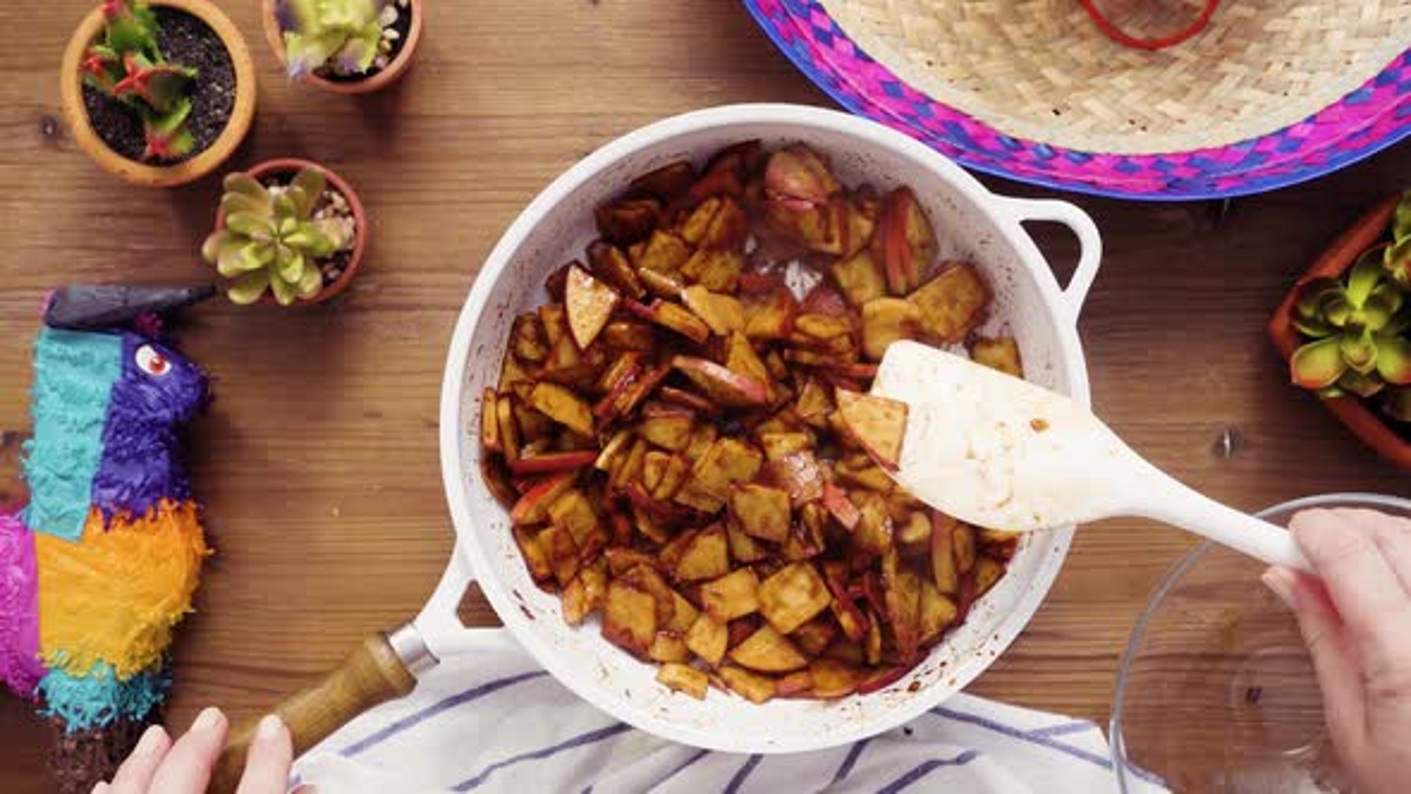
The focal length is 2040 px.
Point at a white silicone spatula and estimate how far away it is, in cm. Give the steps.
Position in the image: (1036, 457)
Edges: (874, 391), (1309, 567)
Size in the image = √((1309 - 874)² + (567 - 391)²) = 469 px
Real size ≈ 18.7 cm
Distance = focal length · real size / size in the image = 2040 · 18.7 / 469 = 81.3 cm
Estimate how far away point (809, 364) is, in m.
0.870
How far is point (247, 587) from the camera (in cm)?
91.0
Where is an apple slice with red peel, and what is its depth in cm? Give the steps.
Position in the image: (723, 381)
Edges: (673, 359), (766, 400)
Size in the image = √((766 - 673)² + (400 - 359)²) = 102 px
Real size ≈ 4.2 cm
Distance = focal length · real size / size in the image = 2040 · 4.2 / 102 = 84.0 cm
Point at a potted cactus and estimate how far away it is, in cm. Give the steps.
Position in the image: (285, 235)
Edges: (202, 257), (364, 216)
Size in the image = √((364 - 202)² + (257 - 216)²) = 167 px
Real size ≈ 7.0 cm
Distance = focal length · real size / size in the image = 2040 · 7.0 / 167 = 85.5 cm
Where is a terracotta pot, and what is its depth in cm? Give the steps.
Position in the image: (352, 206)
Edges: (288, 159), (345, 288)
Size in the image = √((345 - 288)² + (288 - 159)²) = 141 px
Real size ≈ 6.1 cm
Distance = focal length · real size / size in the image = 2040 · 6.1 / 141 = 88.3 cm
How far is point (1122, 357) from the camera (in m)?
0.903
